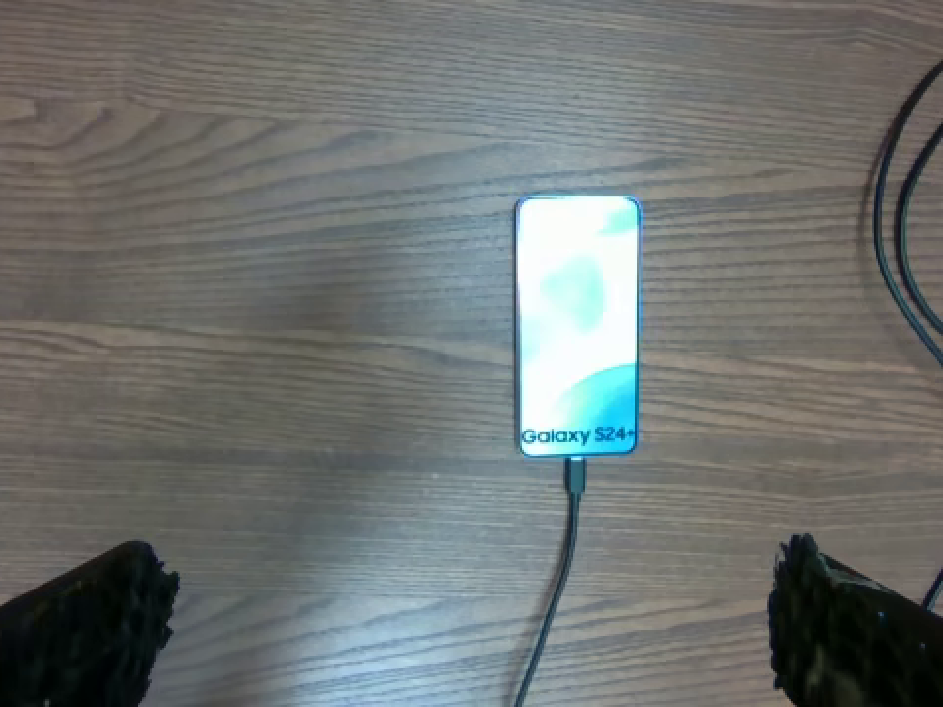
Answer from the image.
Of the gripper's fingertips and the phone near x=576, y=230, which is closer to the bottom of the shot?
The gripper's fingertips are closer to the bottom edge than the phone near x=576, y=230.
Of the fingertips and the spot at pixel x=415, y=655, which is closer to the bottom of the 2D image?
The spot at pixel x=415, y=655 is nearer the bottom of the 2D image than the fingertips.
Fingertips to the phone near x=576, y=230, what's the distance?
Around 314mm to the phone.
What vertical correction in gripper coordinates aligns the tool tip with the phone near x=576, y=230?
The gripper should go 31mm down.
